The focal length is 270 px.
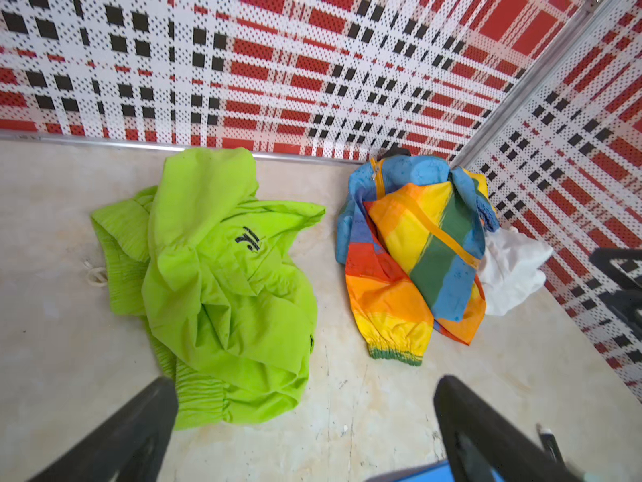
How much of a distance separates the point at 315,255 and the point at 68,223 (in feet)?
1.14

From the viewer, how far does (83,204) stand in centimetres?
35.4

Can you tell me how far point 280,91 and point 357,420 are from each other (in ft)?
1.74

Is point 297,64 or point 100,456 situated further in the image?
point 297,64

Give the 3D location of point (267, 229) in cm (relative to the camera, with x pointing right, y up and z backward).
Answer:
(-7.1, 1.4, -35.1)

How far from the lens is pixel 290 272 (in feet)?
1.07

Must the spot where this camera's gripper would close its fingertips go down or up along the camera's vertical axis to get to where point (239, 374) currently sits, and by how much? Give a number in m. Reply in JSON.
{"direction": "down", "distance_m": 0.075}

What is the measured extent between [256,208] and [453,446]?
0.31 metres

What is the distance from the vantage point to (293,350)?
0.904 ft

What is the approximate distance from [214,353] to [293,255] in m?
0.21

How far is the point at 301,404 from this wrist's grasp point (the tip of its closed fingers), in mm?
260

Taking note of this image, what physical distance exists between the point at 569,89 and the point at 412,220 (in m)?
0.55

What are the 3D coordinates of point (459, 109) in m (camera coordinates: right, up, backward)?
(0.356, 0.318, -0.721)

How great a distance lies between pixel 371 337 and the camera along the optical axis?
397 mm

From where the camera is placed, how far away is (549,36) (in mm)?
634

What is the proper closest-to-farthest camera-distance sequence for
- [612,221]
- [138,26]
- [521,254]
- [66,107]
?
[138,26] < [66,107] < [521,254] < [612,221]

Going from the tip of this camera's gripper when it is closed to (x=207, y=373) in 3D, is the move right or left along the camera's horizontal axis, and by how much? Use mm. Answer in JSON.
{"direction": "left", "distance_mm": 106}

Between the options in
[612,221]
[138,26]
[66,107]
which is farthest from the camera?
[612,221]

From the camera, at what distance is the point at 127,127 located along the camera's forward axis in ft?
1.53

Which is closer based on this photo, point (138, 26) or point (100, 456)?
point (100, 456)

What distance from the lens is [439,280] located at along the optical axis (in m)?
0.45

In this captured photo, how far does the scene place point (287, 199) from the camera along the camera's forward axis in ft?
1.69

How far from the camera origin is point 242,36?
42.8cm

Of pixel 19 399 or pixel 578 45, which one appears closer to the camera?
pixel 19 399

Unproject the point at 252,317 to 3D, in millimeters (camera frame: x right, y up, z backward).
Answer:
(-72, -74, -277)

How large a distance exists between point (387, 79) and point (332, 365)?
1.789 ft

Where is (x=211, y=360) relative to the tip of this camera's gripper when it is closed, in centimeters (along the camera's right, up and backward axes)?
(-10.0, -5.9, -16.2)
